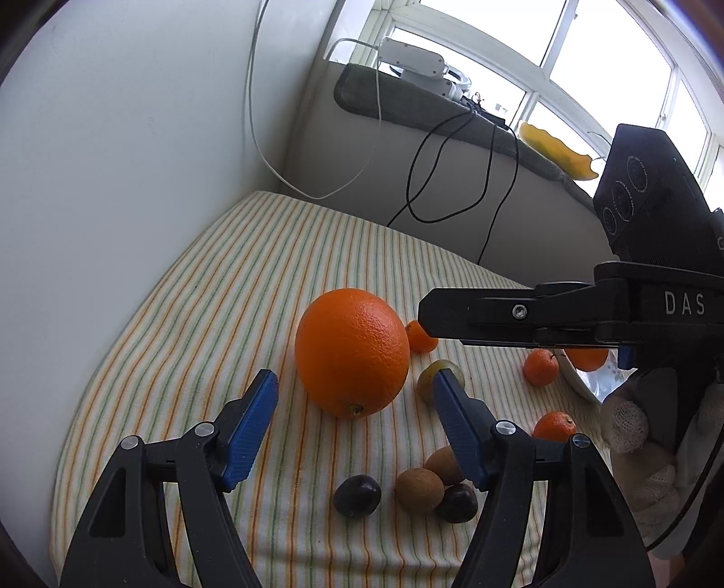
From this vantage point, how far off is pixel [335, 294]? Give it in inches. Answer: 6
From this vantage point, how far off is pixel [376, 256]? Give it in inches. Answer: 11
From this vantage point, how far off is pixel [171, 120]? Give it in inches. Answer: 5
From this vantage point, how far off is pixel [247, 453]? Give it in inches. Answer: 3
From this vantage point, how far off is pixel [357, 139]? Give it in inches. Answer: 15
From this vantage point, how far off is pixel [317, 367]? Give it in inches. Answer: 5
